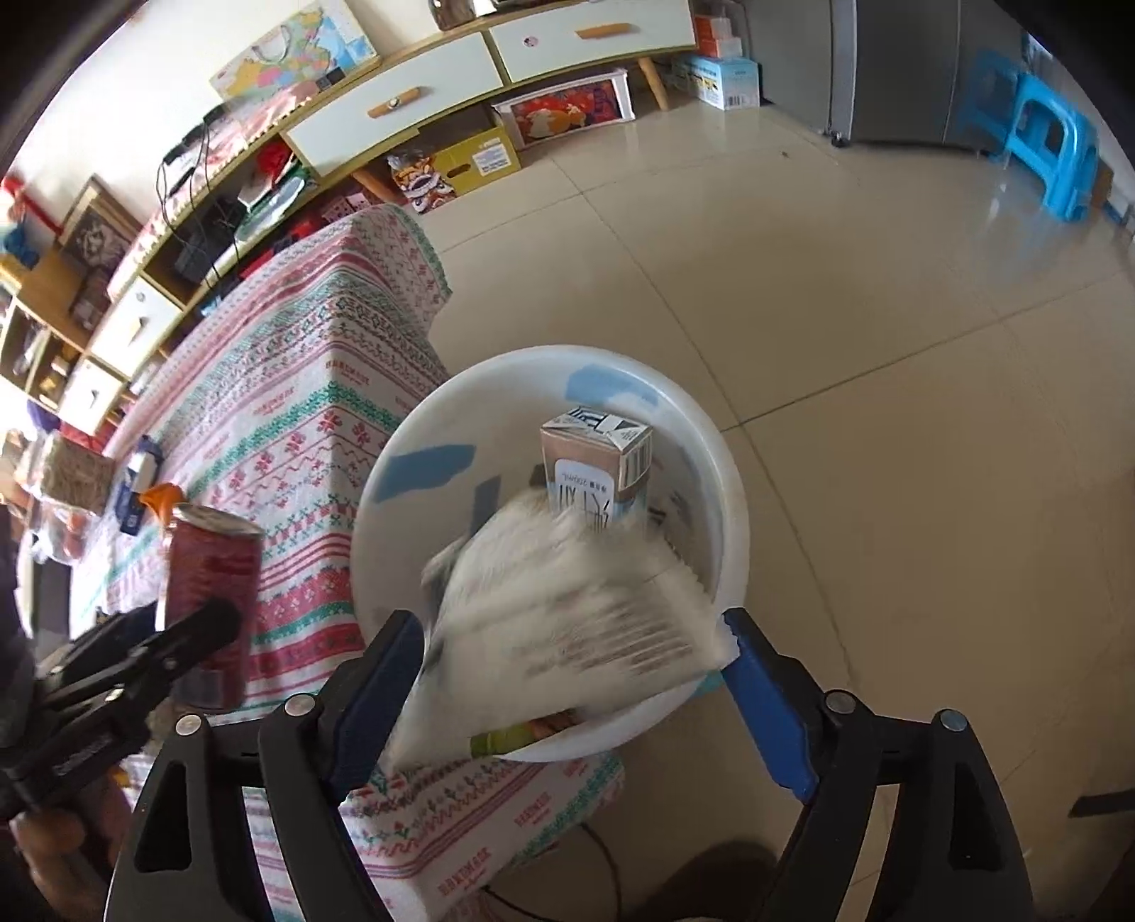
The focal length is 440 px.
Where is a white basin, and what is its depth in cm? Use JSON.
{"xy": [731, 497], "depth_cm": 15.7}
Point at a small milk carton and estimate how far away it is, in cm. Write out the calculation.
Position in the image: (600, 465)
Edge pixels: (542, 457), (649, 473)
Size in the image = sqrt((649 - 542)**2 + (473 - 457)**2) = 108 px
Real size ~ 5.5 cm
Depth = focal length * real size / size in the image = 440 * 5.5 / 108 = 22.4 cm
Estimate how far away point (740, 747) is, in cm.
37.8
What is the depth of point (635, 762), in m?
0.398
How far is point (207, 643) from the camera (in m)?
0.122
